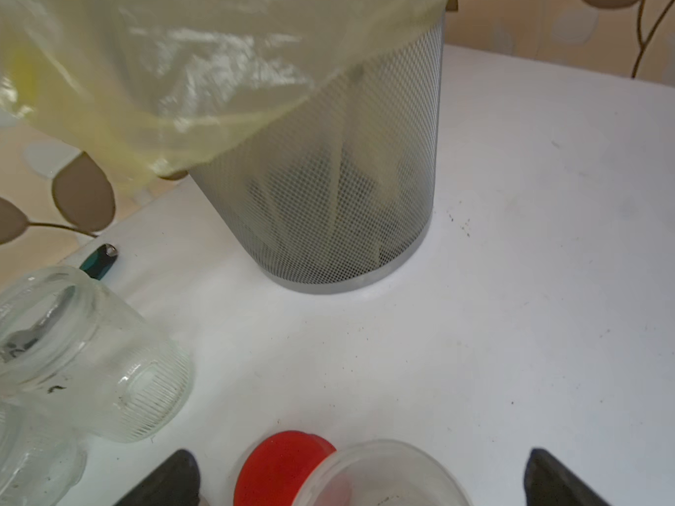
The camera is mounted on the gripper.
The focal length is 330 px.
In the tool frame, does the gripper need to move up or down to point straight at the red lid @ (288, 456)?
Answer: down
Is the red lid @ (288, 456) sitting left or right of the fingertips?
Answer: left
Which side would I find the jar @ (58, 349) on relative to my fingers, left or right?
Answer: left
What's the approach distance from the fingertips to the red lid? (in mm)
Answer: 82mm
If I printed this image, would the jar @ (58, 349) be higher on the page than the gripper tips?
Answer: yes
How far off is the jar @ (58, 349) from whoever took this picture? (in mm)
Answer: 193mm
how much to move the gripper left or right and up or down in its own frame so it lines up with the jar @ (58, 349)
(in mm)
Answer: left: 178mm and down: 33mm
